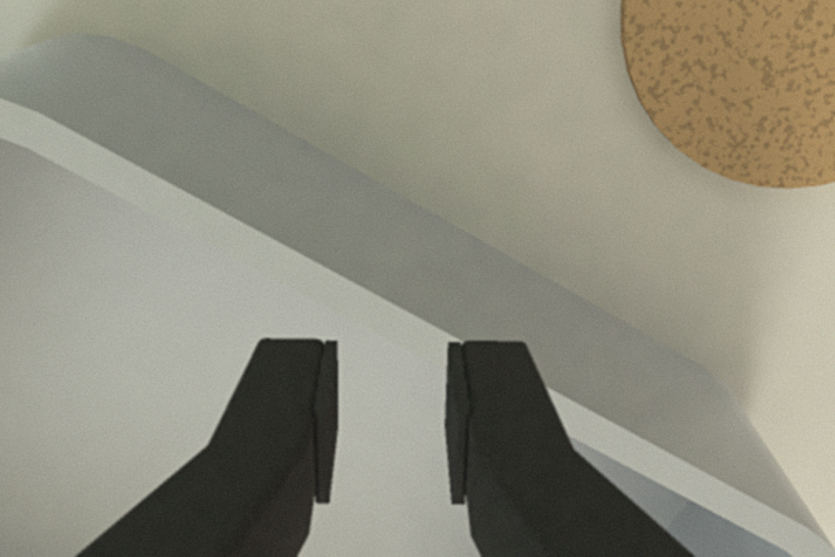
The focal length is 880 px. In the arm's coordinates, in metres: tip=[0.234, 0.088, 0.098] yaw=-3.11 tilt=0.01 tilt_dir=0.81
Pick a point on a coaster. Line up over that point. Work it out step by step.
Coaster: pixel (805, 29)
Where the gripper would land: (398, 157)
Gap right in the picture ≈ 0.096 m
Gap up in the picture ≈ 0.034 m
Picture right, in the arm's axes = (cos(yaw), sin(yaw)) = (cos(-3.11), sin(-3.11)) = (-1.000, -0.032)
Picture up, in the arm's axes = (-sin(yaw), cos(yaw)) = (0.032, -1.000)
Move = gap right × picture right + gap up × picture up = 0.096 × (-1.000, -0.032) + 0.034 × (0.032, -1.000) = (-0.095, -0.037) m
Goal = tip + move = (0.234, 0.088) + (-0.095, -0.037) = (0.139, 0.051) m
Length of the move = √((-0.095)² + (-0.037)²) = 0.102 m
Lined up before the move (within 0.02 m)? 0.102 ≥ 0.02, so no
